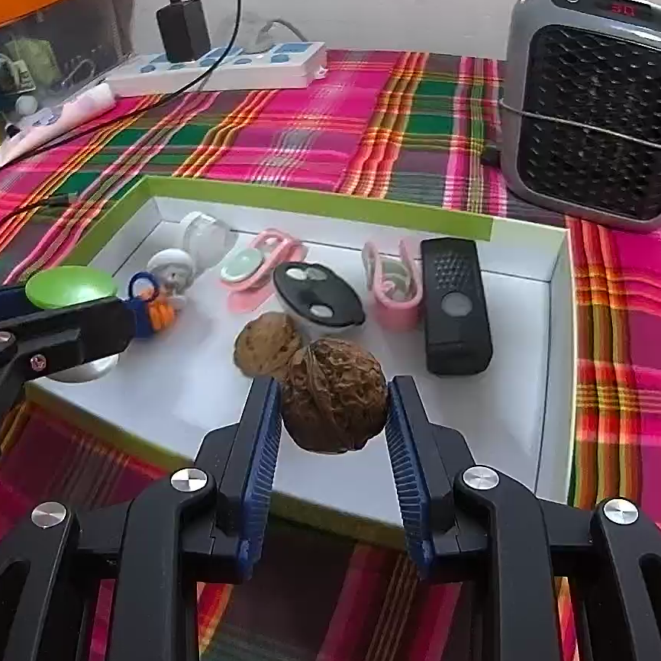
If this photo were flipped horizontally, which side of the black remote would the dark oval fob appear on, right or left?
Right
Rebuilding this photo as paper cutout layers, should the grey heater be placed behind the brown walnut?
Yes
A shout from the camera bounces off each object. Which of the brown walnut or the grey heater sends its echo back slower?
The grey heater
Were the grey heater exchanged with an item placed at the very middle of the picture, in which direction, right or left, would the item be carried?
Right
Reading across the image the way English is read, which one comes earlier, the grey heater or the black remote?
The black remote
